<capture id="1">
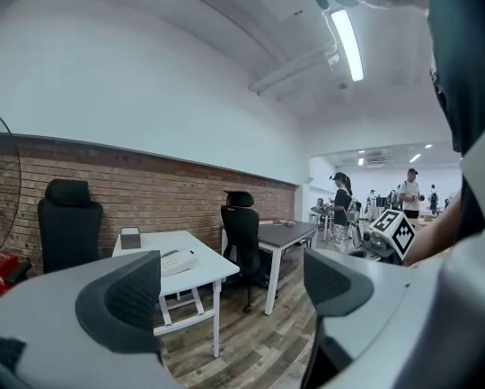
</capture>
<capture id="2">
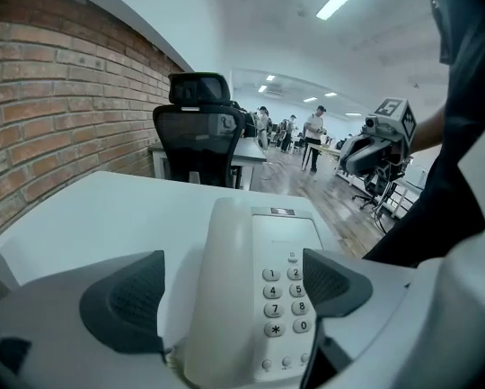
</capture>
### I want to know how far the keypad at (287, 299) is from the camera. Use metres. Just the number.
0.13

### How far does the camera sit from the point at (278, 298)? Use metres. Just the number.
0.13

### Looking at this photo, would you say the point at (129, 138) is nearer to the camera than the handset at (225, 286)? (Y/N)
N

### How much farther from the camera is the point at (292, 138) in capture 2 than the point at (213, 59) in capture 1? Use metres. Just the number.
3.48

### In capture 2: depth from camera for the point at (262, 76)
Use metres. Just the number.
3.43

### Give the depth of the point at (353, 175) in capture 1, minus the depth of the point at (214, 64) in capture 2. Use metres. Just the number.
2.88

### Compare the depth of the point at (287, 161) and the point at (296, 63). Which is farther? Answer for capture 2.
point at (287, 161)

